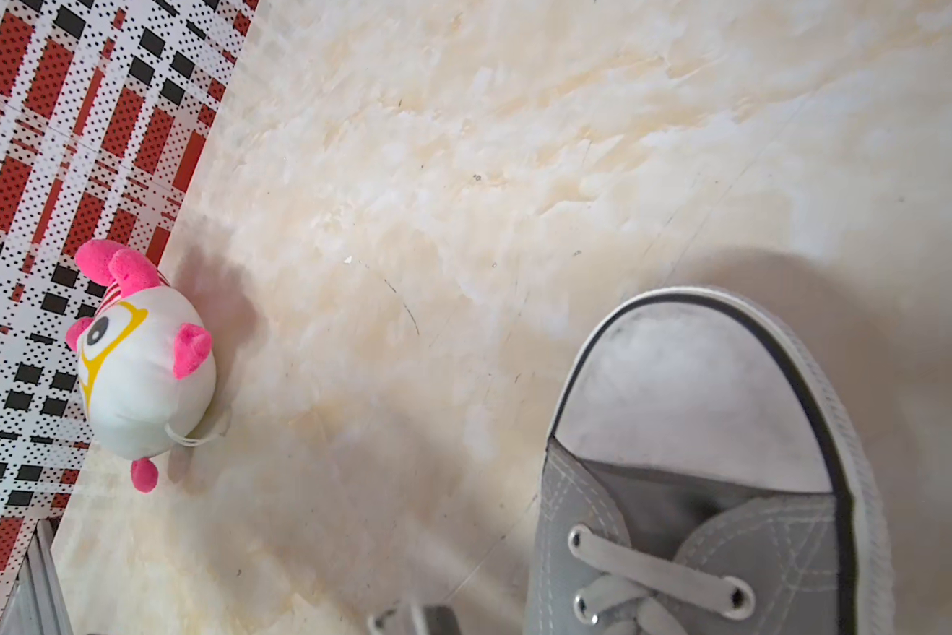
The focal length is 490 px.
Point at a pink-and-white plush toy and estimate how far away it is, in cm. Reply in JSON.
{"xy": [144, 344], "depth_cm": 33.4}
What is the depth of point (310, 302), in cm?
33.1
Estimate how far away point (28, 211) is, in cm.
51.0
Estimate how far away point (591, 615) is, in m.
0.134
